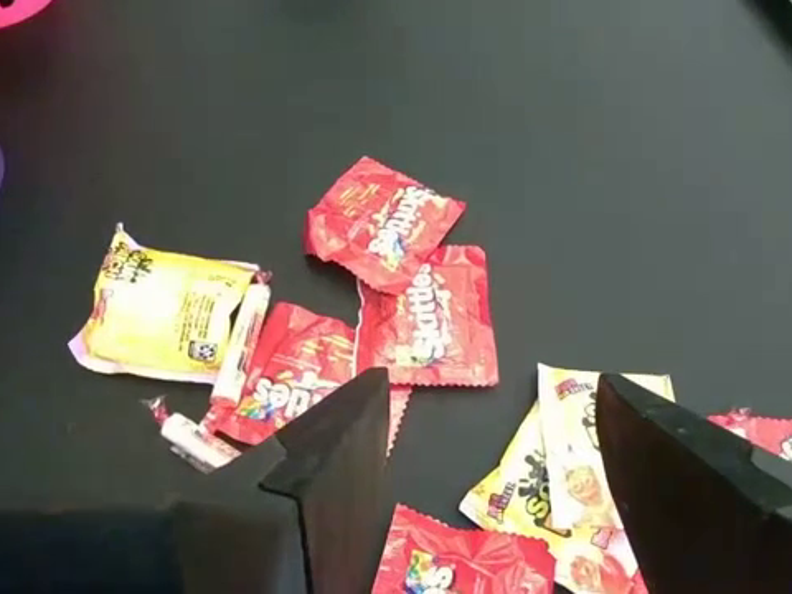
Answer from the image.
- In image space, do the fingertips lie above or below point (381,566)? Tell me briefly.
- The fingertips appear above point (381,566) in the shot.
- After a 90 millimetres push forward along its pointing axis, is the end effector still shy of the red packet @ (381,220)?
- yes
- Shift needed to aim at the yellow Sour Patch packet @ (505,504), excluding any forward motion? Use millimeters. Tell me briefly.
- Go 13 millimetres right and 114 millimetres down.
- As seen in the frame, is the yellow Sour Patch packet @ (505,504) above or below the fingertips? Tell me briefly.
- The yellow Sour Patch packet @ (505,504) appears below the fingertips in the frame.
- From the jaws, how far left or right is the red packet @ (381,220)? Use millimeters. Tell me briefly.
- Approximately 50 millimetres left.
